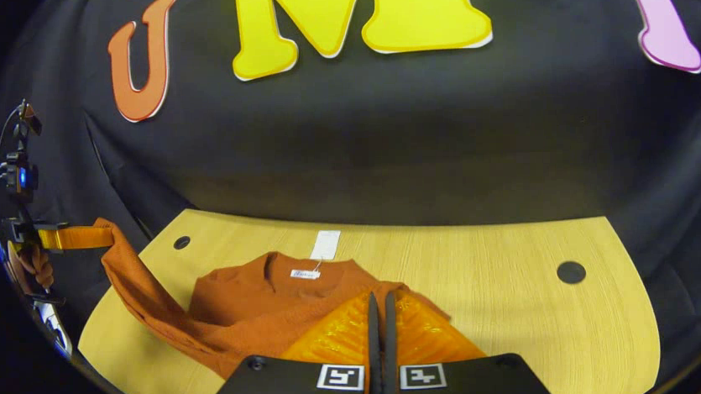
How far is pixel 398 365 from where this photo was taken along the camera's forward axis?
0.079 metres

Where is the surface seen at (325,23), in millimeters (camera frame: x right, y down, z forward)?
(-39, -238, 264)

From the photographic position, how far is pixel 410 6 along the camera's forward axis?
22.5 cm

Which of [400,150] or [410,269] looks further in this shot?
[410,269]

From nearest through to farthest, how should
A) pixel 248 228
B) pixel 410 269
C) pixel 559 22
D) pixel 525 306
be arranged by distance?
pixel 559 22 → pixel 525 306 → pixel 410 269 → pixel 248 228

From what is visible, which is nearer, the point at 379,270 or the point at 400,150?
the point at 400,150

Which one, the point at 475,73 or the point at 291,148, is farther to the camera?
the point at 291,148

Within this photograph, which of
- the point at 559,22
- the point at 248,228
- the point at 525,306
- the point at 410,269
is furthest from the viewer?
the point at 248,228

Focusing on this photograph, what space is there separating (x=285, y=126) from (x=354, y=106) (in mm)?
117

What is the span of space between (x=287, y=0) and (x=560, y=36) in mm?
349

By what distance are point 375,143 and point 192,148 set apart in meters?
0.378

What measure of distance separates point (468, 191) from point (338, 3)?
1.194 feet

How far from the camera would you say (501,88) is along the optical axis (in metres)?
0.259

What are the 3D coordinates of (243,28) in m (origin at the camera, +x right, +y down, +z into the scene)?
(-0.164, -0.265, 0.291)

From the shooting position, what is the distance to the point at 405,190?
0.432 metres

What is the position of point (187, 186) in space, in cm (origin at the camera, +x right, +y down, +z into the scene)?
(-42.1, -2.0, 60.0)

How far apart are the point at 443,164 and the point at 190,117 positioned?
0.459m

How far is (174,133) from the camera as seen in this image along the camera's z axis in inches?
18.14

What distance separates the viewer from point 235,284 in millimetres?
456

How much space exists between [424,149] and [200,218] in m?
0.671

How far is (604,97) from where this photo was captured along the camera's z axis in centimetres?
21.1

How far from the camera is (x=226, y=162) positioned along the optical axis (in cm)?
48.1

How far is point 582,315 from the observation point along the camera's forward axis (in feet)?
0.804
